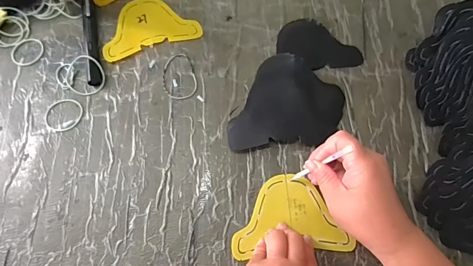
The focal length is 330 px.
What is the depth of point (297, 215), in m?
0.392
